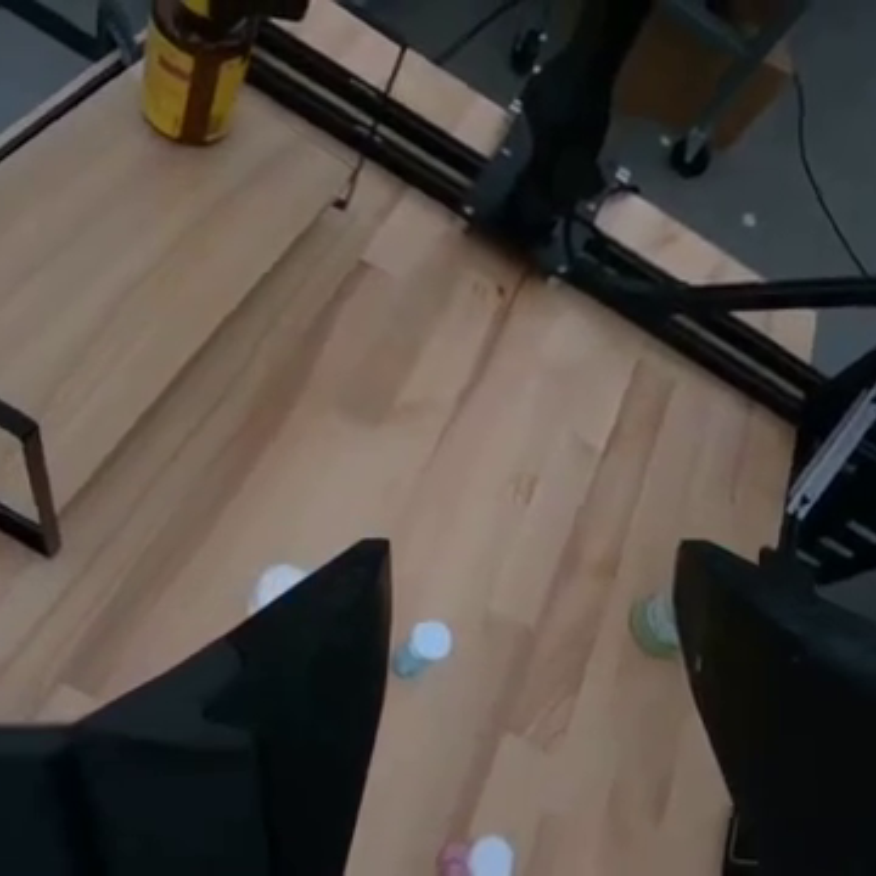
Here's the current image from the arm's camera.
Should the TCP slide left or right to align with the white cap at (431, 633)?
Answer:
left
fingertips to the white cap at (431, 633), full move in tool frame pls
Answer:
Left by 1.5 inches / down by 9.2 inches / forward by 13.4 inches.
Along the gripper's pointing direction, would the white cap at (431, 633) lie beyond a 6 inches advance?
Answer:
Yes.
